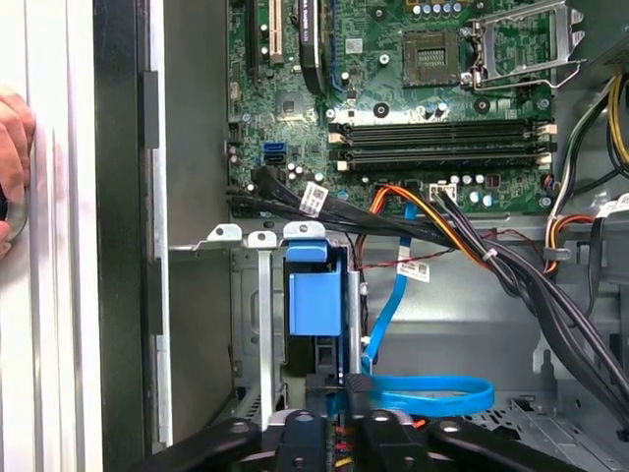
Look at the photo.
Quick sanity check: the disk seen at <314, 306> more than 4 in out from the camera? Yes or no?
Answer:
yes
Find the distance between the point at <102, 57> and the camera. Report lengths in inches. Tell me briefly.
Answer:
The camera is 6.1 in from the point at <102, 57>.
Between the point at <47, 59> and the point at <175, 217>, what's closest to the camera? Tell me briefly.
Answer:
The point at <175, 217> is nearer.
